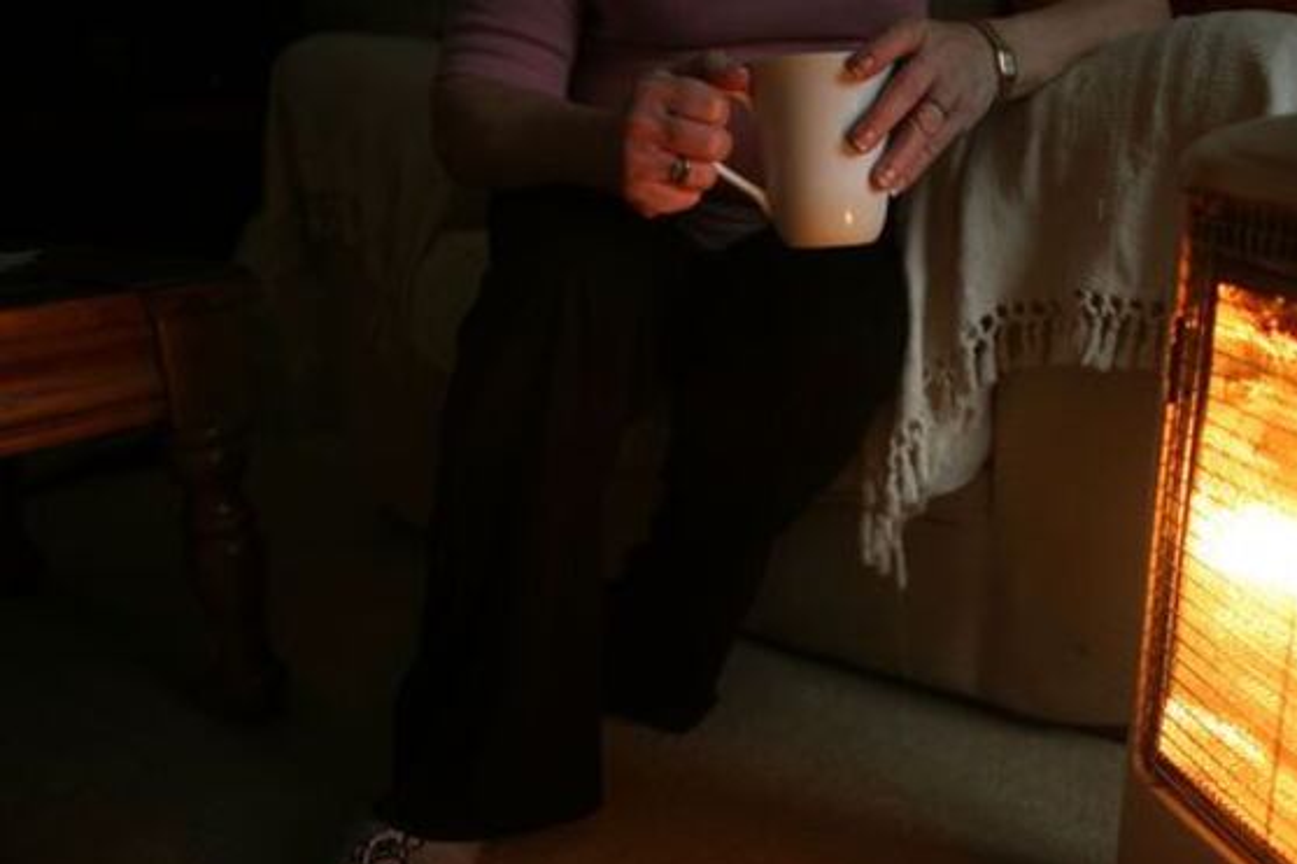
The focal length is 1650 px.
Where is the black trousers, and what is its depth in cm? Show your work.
Pixel: (553, 464)
Opposite edges: (436, 837), (757, 236)
Size in the image = sqrt((757 - 436)^2 + (837 - 236)^2) = 681 px
Physical size ≈ 50.4 cm
Depth = focal length * physical size / size in the image = 1650 * 50.4 / 681 = 122.1 cm
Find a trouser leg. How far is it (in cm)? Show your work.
Pixel: (529, 518)
Opposite edges: (473, 834), (585, 196)
Size in the image = sqrt((585 - 473)^2 + (834 - 196)^2) = 648 px
Physical size ≈ 46.6 cm
Depth = focal length * physical size / size in the image = 1650 * 46.6 / 648 = 118.7 cm
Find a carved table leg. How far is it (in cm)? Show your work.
Pixel: (220, 490)
Opposite edges: (192, 289), (247, 718)
Size in the image = sqrt((247 - 192)^2 + (718 - 289)^2) = 433 px
Physical size ≈ 36.4 cm
Depth = focal length * physical size / size in the image = 1650 * 36.4 / 433 = 138.7 cm
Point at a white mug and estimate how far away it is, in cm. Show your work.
Pixel: (813, 150)
Opposite edges: (797, 54), (830, 245)
Size in the image = sqrt((830 - 797)^2 + (245 - 54)^2) = 194 px
Physical size ≈ 12.2 cm
Depth = focal length * physical size / size in the image = 1650 * 12.2 / 194 = 103.8 cm
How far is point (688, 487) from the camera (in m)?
1.38
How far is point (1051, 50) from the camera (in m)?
1.26
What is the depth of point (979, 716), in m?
1.52
